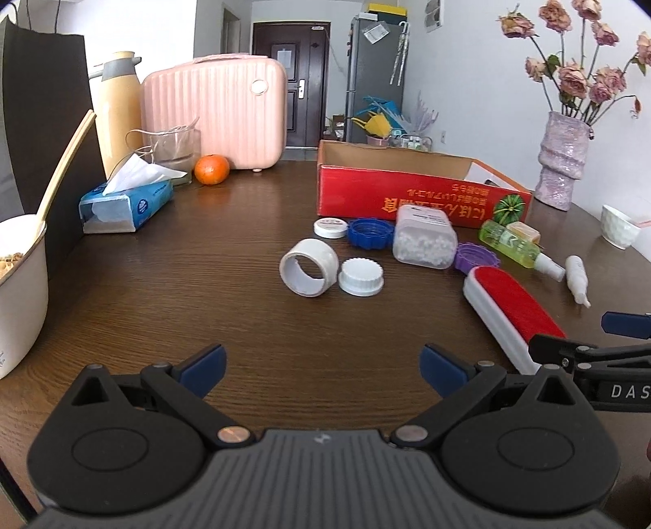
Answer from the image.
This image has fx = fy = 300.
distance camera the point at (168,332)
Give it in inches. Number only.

8.3

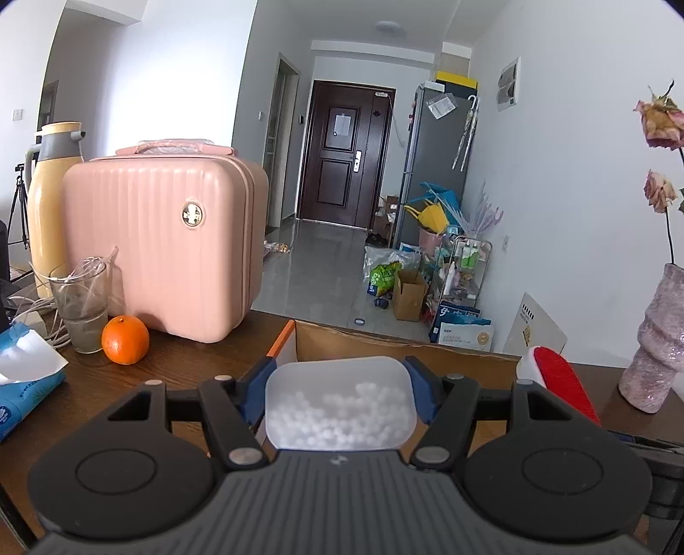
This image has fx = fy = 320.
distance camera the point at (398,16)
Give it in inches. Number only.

95.0

